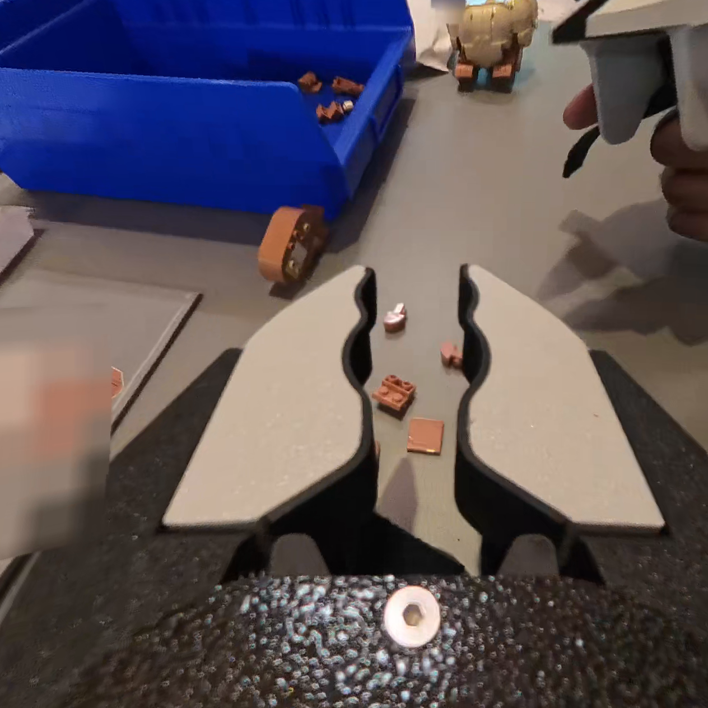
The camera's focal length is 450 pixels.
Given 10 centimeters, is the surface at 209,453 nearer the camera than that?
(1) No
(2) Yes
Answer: 2
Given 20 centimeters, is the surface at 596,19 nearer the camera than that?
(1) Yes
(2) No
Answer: 1
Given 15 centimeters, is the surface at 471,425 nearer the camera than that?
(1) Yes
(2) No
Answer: 1
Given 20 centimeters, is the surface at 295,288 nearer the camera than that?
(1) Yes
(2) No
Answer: 2
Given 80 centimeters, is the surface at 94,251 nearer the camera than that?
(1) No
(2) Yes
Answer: 2
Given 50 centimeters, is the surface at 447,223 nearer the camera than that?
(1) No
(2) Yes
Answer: 2
